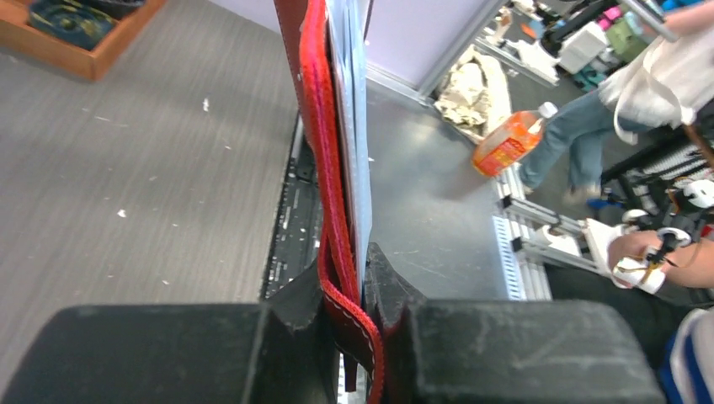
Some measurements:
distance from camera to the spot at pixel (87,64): 51 cm
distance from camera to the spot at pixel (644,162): 312 cm
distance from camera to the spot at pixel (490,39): 130 cm
